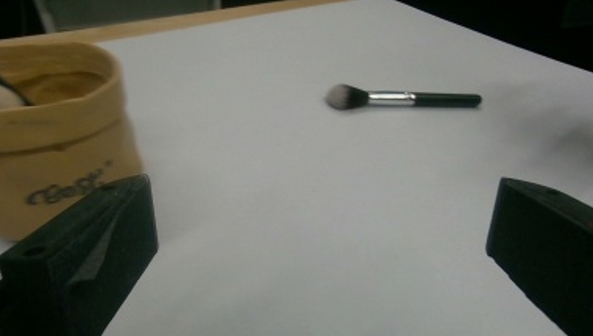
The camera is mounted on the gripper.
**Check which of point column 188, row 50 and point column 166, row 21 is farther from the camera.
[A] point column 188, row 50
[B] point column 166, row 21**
B

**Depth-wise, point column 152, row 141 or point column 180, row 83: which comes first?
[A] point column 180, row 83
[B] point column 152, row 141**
B

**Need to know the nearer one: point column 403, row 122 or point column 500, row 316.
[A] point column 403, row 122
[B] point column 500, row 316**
B

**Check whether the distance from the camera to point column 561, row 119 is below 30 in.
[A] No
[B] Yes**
B

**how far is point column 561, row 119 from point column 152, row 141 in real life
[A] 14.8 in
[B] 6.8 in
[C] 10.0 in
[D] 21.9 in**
A

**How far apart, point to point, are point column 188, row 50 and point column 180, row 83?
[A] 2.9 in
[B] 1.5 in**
A

